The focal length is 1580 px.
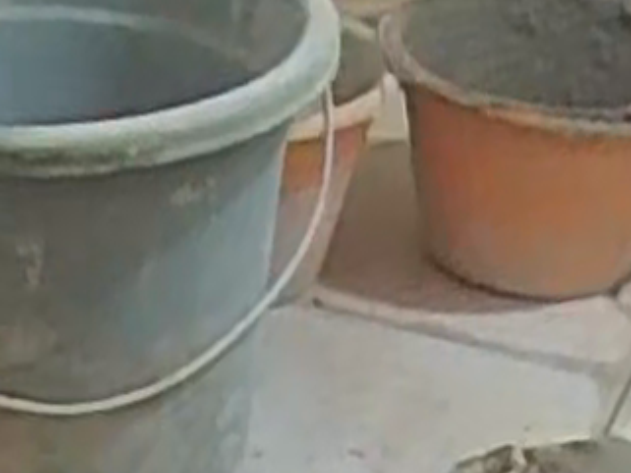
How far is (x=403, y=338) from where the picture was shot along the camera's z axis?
1060 millimetres

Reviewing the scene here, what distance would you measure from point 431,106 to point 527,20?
0.21 metres

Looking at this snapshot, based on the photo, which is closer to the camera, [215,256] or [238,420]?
[215,256]

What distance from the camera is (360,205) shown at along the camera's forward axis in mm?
1064

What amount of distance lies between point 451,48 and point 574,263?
179mm

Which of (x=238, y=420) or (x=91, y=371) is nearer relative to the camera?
(x=91, y=371)

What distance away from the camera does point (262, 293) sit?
0.81 meters

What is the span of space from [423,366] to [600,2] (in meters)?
0.39

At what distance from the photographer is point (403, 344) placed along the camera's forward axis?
3.458ft

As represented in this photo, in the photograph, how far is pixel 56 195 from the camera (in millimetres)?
696

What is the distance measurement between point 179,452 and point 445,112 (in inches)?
12.53

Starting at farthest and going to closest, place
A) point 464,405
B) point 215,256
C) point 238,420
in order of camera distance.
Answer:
point 464,405
point 238,420
point 215,256

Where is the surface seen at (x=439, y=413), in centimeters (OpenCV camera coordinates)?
(7.9, 11.3, 100.8)

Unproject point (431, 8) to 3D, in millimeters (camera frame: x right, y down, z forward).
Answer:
(79, -156, 1093)

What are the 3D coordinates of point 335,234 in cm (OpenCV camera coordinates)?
(1.3, -0.1, 107.4)

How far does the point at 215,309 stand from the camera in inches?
31.19

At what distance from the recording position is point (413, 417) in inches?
39.63

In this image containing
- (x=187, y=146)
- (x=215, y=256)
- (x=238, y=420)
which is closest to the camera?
(x=187, y=146)

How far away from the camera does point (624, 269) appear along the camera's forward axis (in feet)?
3.80

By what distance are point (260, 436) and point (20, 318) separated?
8.69 inches

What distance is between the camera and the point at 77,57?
0.94m

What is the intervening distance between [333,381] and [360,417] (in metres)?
0.04

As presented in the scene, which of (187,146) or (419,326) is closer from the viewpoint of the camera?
(187,146)
